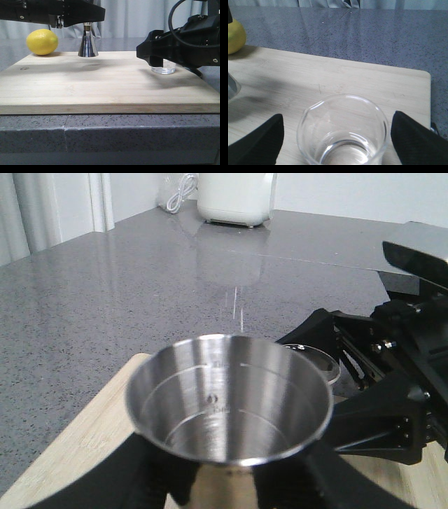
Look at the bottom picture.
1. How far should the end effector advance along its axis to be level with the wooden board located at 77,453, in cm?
9.3 cm.
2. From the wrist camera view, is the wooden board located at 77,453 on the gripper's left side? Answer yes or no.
Yes.
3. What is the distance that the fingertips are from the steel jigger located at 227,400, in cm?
1.6 cm.
